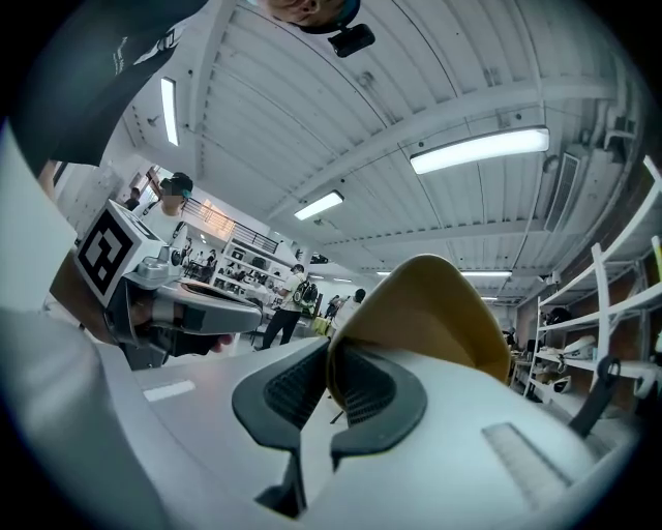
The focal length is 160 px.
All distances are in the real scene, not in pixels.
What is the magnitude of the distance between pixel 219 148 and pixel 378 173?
2.707 metres

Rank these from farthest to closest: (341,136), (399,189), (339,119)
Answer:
1. (399,189)
2. (341,136)
3. (339,119)

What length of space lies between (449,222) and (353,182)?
1.776 meters

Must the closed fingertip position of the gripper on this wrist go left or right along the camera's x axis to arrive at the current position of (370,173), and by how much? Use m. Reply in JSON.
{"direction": "right", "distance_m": 0.550}

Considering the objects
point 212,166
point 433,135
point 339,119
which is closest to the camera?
point 433,135

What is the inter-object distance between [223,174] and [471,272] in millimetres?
5888

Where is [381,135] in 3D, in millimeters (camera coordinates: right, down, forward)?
(514, -1329, 1317)

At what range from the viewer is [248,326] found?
14.3 centimetres

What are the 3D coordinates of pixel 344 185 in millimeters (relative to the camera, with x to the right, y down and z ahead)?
(216, -1248, 2364)

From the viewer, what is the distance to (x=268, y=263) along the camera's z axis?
3786 millimetres

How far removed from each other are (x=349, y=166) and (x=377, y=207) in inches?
43.37

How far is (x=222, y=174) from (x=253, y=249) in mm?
1869

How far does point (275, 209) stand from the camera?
11.175 feet

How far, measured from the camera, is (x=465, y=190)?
1600 millimetres

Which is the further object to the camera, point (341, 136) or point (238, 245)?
point (238, 245)

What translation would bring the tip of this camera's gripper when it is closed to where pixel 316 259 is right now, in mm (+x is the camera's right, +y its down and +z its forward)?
(-580, -205, 5761)

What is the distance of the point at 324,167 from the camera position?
210.0 cm

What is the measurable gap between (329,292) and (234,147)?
5.511 metres

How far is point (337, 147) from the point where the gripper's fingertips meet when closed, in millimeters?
2214

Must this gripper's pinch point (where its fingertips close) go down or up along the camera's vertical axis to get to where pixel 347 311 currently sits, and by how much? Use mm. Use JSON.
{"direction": "down", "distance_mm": 774}

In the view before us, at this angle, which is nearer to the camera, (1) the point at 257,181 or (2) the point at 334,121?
(2) the point at 334,121

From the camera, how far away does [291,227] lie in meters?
4.443

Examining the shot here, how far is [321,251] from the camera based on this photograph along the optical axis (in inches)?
189.41

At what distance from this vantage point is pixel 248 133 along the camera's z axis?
169.7 centimetres

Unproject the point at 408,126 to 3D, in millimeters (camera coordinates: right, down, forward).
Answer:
(694, -1240, 1070)

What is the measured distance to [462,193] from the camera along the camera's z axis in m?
1.653

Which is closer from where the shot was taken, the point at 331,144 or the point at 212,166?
the point at 331,144
